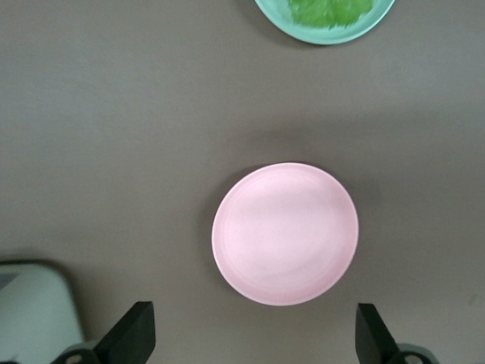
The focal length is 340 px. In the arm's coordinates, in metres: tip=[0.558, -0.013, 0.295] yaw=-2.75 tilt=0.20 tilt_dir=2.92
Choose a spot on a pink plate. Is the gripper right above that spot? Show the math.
Pink plate: at (286, 225)
Spot straight below the gripper: (230, 198)
Error right in the image ≈ 0.075 m
Error up in the image ≈ -0.046 m
Image right, in the arm's axes = (cos(yaw), sin(yaw)) = (cos(-2.75), sin(-2.75)) = (-0.924, -0.382)
Image up, in the arm's axes = (-sin(yaw), cos(yaw)) = (0.382, -0.924)
Move = error right × image right + error up × image up = 0.075 × (-0.924, -0.382) + (-0.046) × (0.382, -0.924) = (-0.087, 0.014) m
Target = tip + move = (0.558, -0.013) + (-0.087, 0.014) = (0.471, 0.001) m
Distance to move = √((-0.087)² + 0.014²) = 0.088 m
Lined up (within 0.02 m)? 0.088 ≥ 0.02, so no
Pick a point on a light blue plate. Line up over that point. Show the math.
Light blue plate: at (274, 4)
Spot straight below the gripper: (230, 198)
Error right in the image ≈ 0.062 m
Error up in the image ≈ 0.232 m
Image right, in the arm's axes = (cos(yaw), sin(yaw)) = (cos(-2.75), sin(-2.75)) = (-0.924, -0.382)
Image up, in the arm's axes = (-sin(yaw), cos(yaw)) = (0.382, -0.924)
Move = error right × image right + error up × image up = 0.062 × (-0.924, -0.382) + 0.232 × (0.382, -0.924) = (0.031, -0.238) m
Target = tip + move = (0.558, -0.013) + (0.031, -0.238) = (0.589, -0.251) m
Distance to move = √(0.031² + (-0.238)²) = 0.240 m
Already lined up (within 0.02 m)? 0.240 ≥ 0.02, so no
